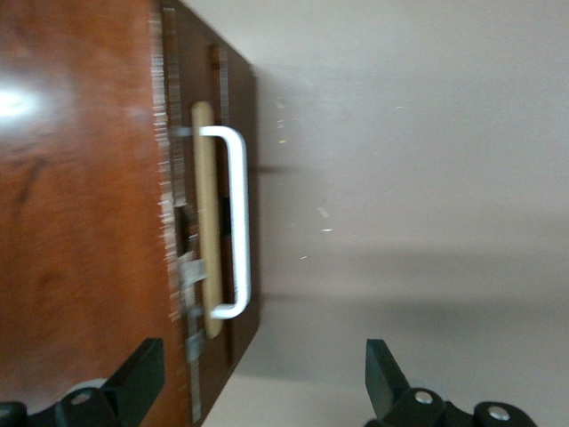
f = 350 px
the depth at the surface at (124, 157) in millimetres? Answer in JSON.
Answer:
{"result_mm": 240}
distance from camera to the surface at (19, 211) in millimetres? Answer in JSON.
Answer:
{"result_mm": 266}
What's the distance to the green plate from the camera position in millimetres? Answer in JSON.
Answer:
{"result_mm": null}
